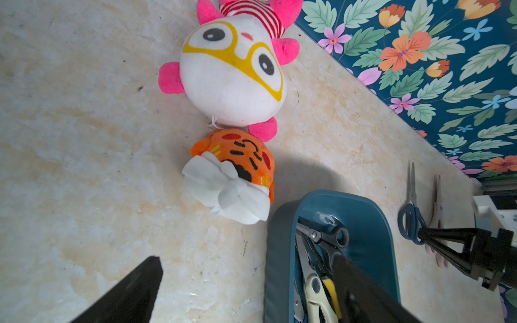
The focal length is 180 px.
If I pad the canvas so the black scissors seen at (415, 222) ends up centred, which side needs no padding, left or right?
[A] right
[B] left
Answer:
[B] left
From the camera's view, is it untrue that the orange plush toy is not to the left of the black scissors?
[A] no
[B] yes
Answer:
[B] yes
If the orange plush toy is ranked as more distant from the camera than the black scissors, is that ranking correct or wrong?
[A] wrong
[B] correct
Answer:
[A] wrong
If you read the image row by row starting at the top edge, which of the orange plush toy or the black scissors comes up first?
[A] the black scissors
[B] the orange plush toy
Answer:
[B] the orange plush toy
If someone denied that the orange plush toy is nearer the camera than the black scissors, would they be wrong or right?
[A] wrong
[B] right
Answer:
[A] wrong
